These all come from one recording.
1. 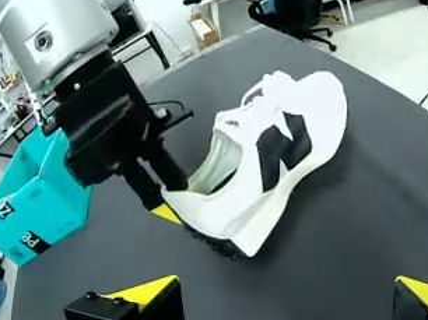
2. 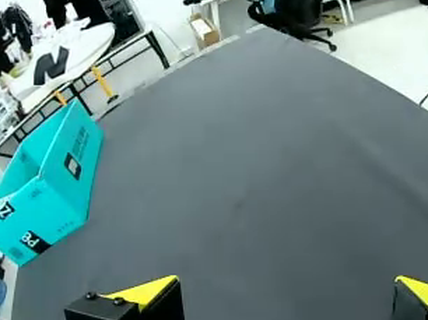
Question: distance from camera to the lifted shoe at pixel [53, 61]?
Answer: 55 cm.

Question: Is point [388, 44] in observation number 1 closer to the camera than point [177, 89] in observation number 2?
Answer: No.

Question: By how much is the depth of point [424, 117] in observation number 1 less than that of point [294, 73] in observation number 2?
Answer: 29 cm.

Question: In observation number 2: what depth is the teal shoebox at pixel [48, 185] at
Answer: 54 cm.

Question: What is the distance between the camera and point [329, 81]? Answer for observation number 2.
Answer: 59 cm.

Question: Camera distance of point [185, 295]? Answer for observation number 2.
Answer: 37 cm.

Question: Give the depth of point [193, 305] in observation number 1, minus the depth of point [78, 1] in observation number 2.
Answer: -157 cm.

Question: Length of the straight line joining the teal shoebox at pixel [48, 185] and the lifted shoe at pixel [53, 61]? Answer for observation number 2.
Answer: 26 cm.

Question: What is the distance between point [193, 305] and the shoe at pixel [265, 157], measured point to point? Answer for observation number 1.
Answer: 21 cm.

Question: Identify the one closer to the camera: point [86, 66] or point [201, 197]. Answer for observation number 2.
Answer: Point [201, 197].

